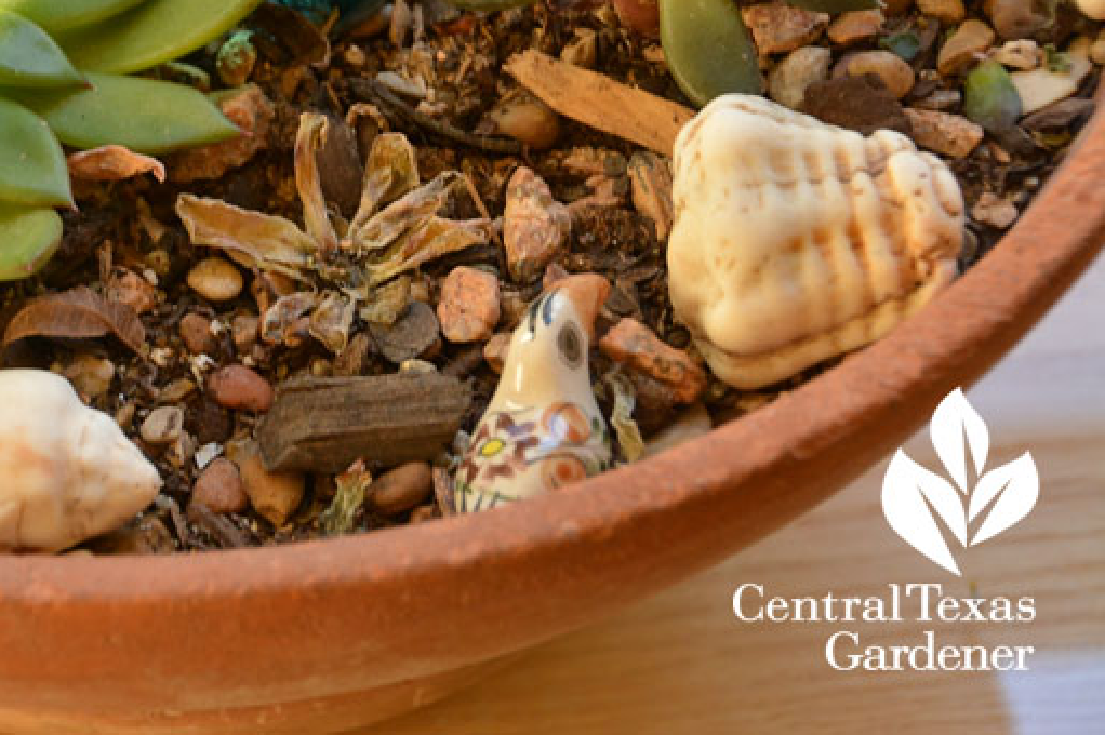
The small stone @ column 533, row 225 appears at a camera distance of 34.5 cm.
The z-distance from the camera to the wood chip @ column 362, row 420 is 32.4 cm.
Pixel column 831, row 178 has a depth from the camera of 32.1 cm.
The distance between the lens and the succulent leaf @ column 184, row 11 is 35.1 cm.
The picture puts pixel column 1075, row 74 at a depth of 34.3 cm.
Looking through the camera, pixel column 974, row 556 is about 36.6 cm away.
